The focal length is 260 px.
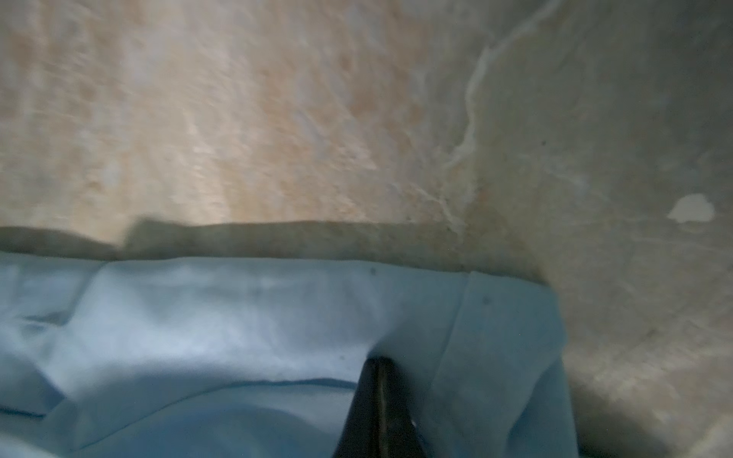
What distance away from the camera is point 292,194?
8.8 cm

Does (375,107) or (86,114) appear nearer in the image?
(375,107)

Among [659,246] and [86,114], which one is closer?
[659,246]

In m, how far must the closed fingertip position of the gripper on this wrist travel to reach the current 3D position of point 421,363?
0.026

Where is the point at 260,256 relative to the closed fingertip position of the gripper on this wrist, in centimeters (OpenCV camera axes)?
(-4.3, -3.9, 0.4)

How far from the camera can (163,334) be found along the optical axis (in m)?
0.093

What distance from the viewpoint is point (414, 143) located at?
7.4 cm

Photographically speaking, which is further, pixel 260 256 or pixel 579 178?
pixel 260 256

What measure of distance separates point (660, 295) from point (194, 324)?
0.142m

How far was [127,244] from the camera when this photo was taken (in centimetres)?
11.6

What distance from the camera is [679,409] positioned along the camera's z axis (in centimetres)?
7.5

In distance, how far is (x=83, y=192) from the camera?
0.373 feet

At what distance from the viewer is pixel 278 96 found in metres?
0.080

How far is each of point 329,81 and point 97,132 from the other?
10.1cm

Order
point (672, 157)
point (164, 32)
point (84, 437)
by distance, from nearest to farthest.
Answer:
point (672, 157), point (164, 32), point (84, 437)

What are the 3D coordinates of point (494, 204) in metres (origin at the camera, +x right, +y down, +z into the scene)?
(0.034, -0.006, 0.073)

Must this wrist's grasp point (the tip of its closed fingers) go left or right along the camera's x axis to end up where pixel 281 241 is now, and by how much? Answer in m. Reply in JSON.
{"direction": "left", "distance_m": 0.034}

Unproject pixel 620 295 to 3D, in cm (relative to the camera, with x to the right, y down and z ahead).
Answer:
(6.8, 1.8, 7.1)

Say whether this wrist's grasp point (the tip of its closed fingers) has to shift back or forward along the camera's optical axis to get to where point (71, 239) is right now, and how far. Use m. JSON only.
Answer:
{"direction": "forward", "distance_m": 0.030}

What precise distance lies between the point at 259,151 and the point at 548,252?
0.310ft

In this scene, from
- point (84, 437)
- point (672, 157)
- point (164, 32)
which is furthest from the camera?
point (84, 437)

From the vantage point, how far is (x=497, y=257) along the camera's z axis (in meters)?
0.077

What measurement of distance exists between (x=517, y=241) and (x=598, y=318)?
0.103 ft

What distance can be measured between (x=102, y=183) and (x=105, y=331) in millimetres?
57

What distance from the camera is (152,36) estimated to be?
8.5cm

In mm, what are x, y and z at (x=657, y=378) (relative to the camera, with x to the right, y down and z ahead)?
(82, 42, 75)

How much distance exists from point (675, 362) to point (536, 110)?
0.255 feet
